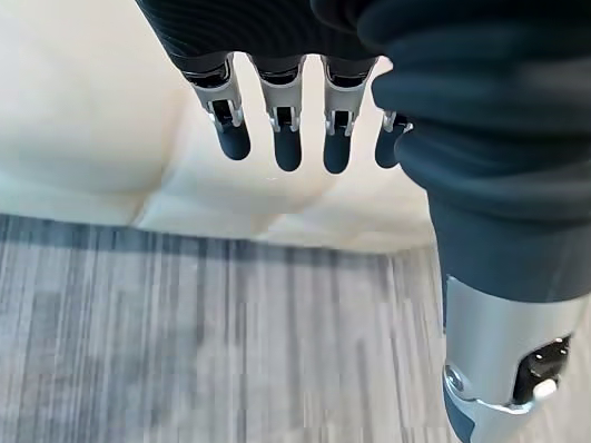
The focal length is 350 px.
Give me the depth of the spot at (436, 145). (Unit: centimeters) 6.1 cm
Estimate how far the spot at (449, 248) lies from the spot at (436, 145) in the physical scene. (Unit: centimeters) 2.1 cm
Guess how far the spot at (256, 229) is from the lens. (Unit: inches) 29.5 in
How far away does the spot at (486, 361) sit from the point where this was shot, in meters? 0.073 m
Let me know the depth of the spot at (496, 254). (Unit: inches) 2.4 in
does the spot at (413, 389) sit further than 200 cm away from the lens No
